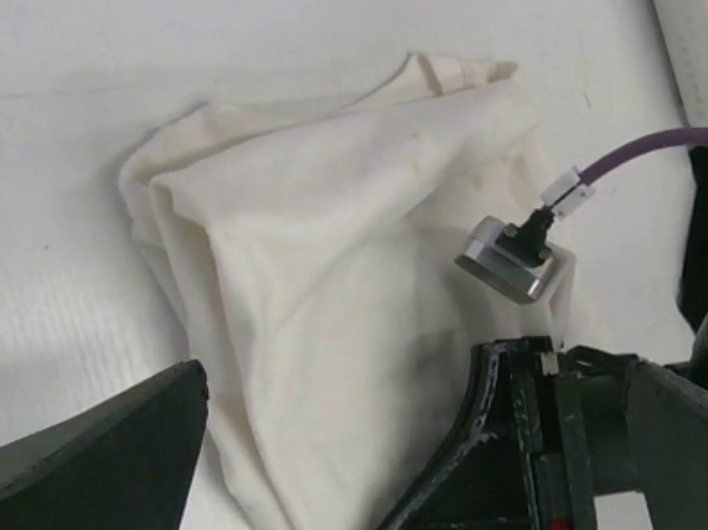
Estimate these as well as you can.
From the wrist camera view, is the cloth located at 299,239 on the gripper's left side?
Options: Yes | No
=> Yes
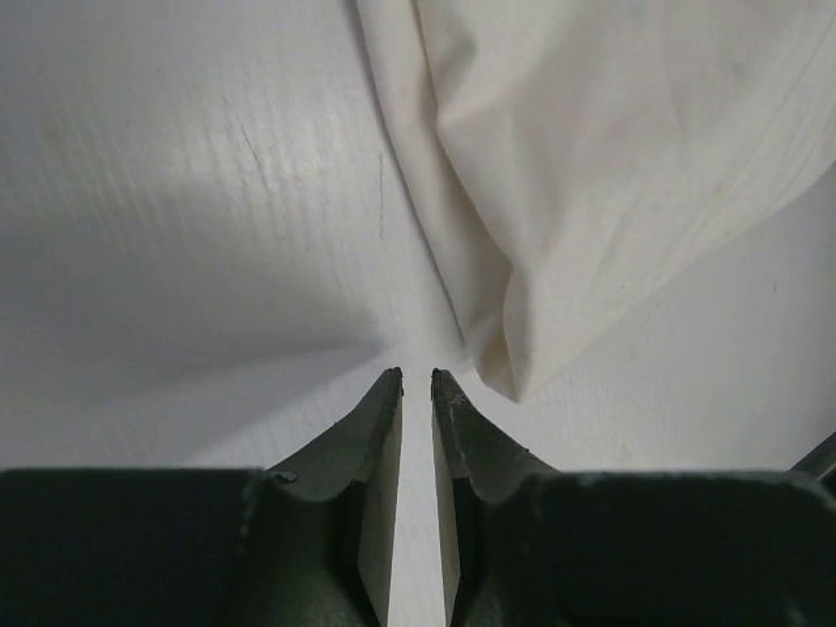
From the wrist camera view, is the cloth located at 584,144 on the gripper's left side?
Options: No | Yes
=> No
